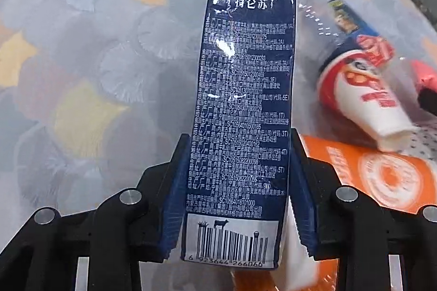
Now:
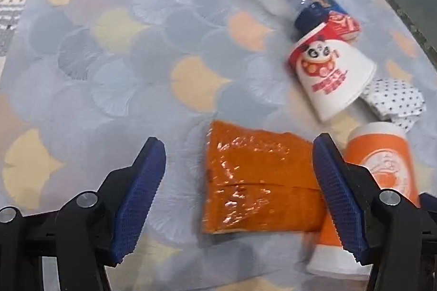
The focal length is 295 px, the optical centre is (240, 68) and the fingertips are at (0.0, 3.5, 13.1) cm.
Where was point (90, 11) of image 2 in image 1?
[46, 97]
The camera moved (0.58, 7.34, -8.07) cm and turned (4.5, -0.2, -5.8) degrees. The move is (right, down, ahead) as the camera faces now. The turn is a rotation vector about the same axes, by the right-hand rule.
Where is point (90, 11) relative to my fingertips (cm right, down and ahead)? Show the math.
Same point in image 1: (46, 97)
Lens distortion: too large to triangulate
Depth: about 25.7 cm
Right of the camera: about -14.6 cm
Down from the camera: about -5.5 cm
From the fingertips = (right, down, depth) - fingertips = (-14.6, -5.5, 25.7) - (0.0, 3.5, 13.1) = (-14.6, -9.0, 12.6) cm
Is that point where the fingertips would close? no
